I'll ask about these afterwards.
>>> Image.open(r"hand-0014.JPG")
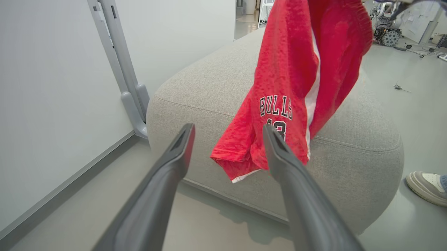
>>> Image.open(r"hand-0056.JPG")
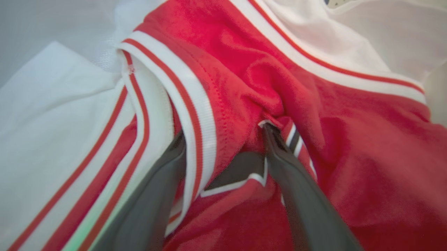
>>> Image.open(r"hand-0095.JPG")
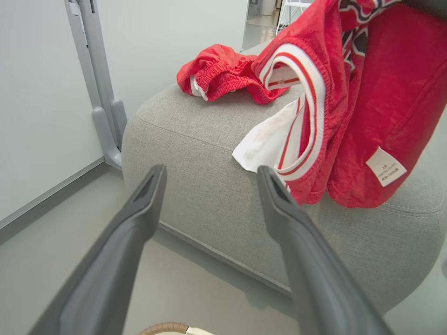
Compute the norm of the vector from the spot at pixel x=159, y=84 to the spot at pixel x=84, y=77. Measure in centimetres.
28.8
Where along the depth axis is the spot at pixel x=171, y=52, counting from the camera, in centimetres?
77.5
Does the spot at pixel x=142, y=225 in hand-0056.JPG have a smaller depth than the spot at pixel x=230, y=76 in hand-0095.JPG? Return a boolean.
True
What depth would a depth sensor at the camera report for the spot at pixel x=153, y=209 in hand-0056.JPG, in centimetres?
6.2
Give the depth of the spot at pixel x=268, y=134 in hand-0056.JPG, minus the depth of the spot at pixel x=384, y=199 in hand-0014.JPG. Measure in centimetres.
-16.5
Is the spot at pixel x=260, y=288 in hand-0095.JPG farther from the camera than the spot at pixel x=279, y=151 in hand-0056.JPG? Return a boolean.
True
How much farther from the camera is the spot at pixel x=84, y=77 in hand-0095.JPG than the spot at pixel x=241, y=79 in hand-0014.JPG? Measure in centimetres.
13.4
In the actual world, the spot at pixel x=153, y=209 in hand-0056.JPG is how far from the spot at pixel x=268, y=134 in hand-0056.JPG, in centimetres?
6.6
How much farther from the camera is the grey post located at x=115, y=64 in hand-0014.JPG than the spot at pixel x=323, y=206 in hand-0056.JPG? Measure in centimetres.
46.9
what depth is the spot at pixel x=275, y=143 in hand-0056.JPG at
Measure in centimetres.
9.2
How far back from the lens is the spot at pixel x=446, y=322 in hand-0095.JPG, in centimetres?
44.9
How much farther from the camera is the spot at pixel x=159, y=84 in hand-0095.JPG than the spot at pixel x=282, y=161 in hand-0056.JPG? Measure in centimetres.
69.6
